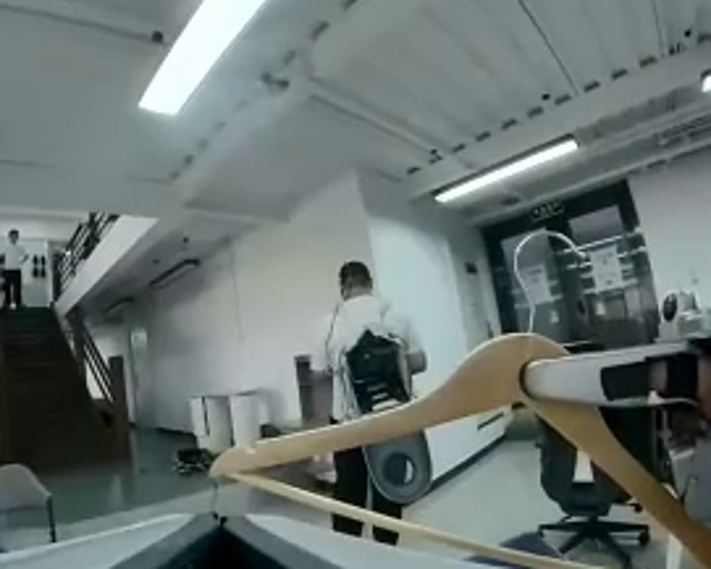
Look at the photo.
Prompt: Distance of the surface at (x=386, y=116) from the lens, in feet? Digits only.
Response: 9.3

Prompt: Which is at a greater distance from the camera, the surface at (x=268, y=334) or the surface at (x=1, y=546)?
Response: surface at (x=268, y=334)

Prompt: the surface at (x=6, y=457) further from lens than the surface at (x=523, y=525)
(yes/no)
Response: yes

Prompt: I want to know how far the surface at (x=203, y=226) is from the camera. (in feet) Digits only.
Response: 13.2

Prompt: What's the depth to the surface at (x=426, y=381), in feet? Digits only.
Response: 11.5

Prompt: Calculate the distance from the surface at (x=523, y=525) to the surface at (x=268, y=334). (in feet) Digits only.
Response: 9.1

